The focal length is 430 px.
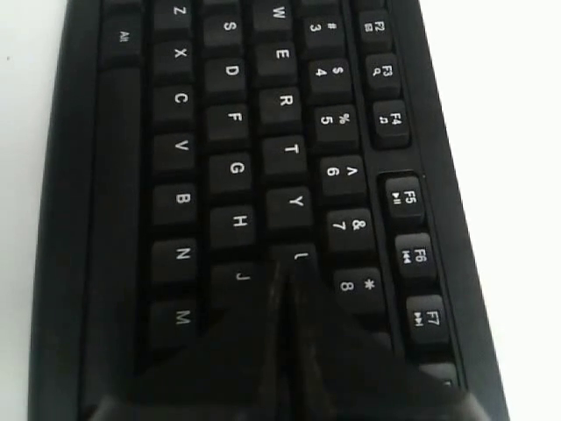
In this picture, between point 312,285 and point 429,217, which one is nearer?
point 312,285

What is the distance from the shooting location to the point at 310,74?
0.153 meters

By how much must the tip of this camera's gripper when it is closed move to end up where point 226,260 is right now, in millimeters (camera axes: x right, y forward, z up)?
(-18, 16, 12)

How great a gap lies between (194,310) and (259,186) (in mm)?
44

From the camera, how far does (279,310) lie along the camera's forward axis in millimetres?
90

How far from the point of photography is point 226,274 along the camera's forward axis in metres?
0.132

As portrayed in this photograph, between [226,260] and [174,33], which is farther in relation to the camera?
[174,33]

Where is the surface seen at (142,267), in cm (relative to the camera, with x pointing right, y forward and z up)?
(-4.3, 13.6, -2.4)

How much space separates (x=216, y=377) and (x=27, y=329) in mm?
119

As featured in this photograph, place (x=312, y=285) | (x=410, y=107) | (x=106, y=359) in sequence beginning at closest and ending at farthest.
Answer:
(x=312, y=285)
(x=106, y=359)
(x=410, y=107)

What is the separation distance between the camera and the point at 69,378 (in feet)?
0.416

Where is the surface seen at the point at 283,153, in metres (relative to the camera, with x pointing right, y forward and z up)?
(0.001, 0.145, 0.013)

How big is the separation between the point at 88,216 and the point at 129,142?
0.028 meters

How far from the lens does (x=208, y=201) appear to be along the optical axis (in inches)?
5.59

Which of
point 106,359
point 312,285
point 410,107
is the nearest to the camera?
point 312,285

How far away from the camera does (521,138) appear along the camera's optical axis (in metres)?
0.169

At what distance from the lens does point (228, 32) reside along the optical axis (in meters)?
0.160

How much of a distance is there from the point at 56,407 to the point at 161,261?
0.162 ft

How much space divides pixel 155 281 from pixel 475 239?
110mm

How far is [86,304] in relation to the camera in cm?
13.4

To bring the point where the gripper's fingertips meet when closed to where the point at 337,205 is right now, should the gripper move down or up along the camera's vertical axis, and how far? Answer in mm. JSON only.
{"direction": "up", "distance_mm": 29}

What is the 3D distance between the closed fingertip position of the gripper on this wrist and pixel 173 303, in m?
0.035

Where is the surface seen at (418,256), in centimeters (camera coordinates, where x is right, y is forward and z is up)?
(4.2, 13.2, -1.9)

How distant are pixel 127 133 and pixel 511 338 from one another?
148 millimetres

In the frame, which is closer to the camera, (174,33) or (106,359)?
(106,359)

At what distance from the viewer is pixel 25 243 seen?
15.7 cm

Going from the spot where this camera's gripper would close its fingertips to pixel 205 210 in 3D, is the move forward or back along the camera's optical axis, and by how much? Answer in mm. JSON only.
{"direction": "forward", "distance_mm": 21}
